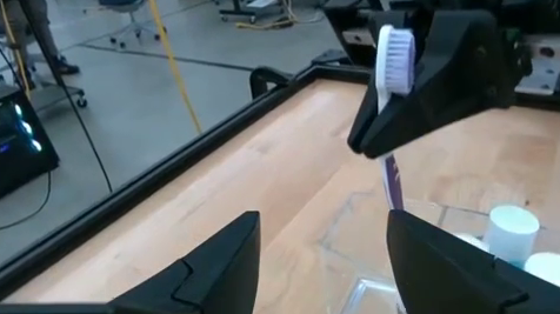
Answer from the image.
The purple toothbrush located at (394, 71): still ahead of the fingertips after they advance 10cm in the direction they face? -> Nope
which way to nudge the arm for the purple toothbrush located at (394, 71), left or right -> Right
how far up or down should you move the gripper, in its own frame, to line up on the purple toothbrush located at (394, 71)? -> 3.3cm up
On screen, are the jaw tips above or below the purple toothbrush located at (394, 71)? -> Below
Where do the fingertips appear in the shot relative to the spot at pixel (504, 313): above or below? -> Above
